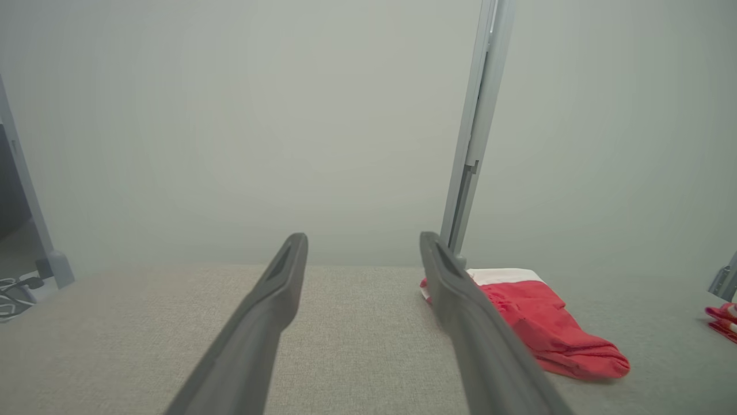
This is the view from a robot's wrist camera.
Operator: Find the distance between pixel (466,197) and pixel (591,246). Use cm.
Robot: ~41.7 cm.
Operator: How far away from the viewer does pixel (466,197) sit? Use cm.
Robot: ~73.4 cm.
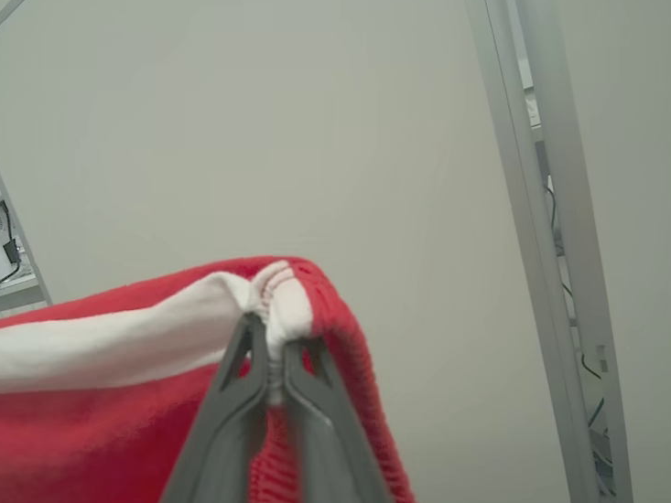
Operator: Find the distance between pixel (665,108) and pixel (532,393). Use cm.
Robot: ~35.1 cm.
Operator: How far away from the viewer does pixel (287,157) sit? Use cm.
Robot: ~62.5 cm.
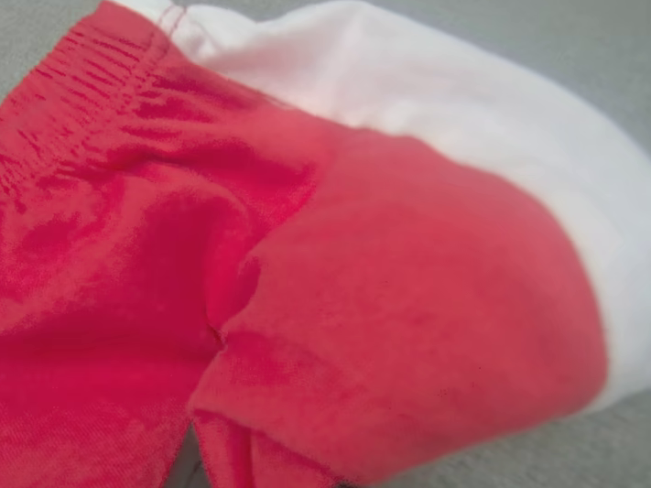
Operator: Find the distance between pixel (627,428) and pixel (140,164). Use cm.
Robot: ~13.8 cm.
Operator: How far away from the viewer does pixel (644,96) sit? Use cm.
Robot: ~15.3 cm.
